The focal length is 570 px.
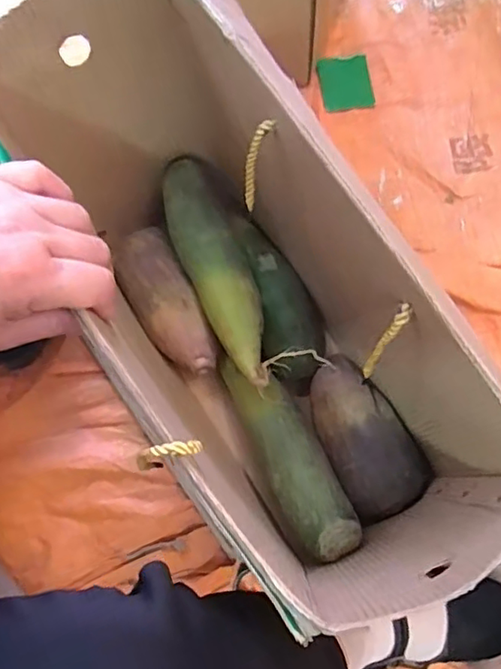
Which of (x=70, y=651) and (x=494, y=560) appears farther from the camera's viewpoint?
(x=494, y=560)

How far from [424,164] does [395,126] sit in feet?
0.211

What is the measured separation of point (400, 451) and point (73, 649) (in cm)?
31.4

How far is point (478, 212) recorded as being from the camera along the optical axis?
27.01 inches

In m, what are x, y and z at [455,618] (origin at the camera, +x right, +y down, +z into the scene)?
(0.192, 0.266, 0.503)

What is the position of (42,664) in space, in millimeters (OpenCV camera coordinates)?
(-75, 119, 198)

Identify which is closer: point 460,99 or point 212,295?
point 212,295

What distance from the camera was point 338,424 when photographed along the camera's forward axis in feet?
1.519

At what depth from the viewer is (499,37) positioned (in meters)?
0.763

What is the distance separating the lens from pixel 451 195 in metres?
0.694

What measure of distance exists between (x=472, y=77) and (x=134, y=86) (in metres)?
0.508

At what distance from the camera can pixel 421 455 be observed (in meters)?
0.453

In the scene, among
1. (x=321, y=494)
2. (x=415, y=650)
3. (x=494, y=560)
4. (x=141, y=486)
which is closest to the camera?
(x=494, y=560)

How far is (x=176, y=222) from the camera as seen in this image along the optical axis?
1.566ft

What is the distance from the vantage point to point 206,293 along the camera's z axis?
0.465 m

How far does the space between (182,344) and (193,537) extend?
0.753 ft

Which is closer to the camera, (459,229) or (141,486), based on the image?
(141,486)

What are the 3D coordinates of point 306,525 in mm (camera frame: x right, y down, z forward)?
(43, 146, 422)

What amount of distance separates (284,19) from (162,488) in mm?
519

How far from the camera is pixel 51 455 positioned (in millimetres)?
617

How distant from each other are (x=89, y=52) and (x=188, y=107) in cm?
8.3

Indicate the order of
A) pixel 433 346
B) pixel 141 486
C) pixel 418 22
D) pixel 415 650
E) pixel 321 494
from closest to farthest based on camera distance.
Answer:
pixel 433 346 < pixel 321 494 < pixel 415 650 < pixel 141 486 < pixel 418 22

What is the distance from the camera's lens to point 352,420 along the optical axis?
45.8 cm
